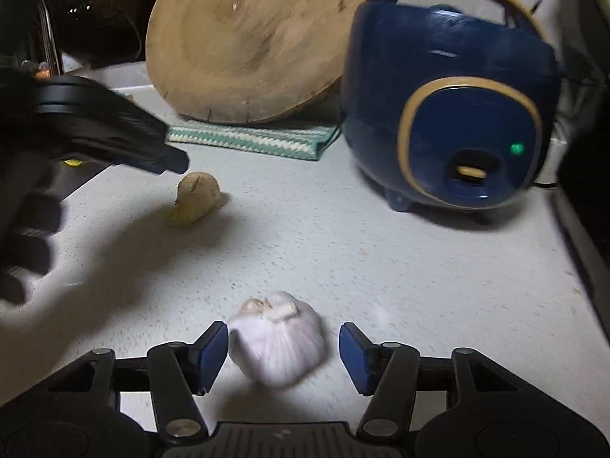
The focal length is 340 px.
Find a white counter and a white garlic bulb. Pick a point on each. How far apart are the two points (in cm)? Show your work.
White counter: pixel (413, 269), depth: about 24.2 cm
White garlic bulb: pixel (277, 339), depth: about 16.0 cm
Offset in the image plane: about 10.6 cm
Depth offset = 24.2 - 16.0 = 8.2 cm
Total distance = sqrt(offset in the image plane^2 + depth offset^2) = sqrt(10.6^2 + 8.2^2) = 13.4 cm
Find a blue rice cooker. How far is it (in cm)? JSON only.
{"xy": [448, 111], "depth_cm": 19.8}
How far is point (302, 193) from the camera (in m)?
0.328
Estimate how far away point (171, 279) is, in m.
0.240
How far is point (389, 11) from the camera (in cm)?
19.4
